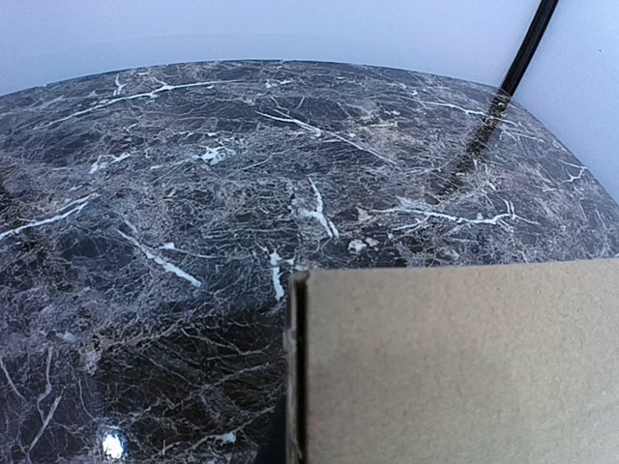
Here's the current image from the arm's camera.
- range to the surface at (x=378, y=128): 39 cm
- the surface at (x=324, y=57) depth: 53 cm
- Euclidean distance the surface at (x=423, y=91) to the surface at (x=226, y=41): 34 cm
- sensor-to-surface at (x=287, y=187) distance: 29 cm
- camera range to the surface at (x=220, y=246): 24 cm
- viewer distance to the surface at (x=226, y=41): 46 cm
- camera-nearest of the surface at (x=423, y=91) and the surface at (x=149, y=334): the surface at (x=149, y=334)
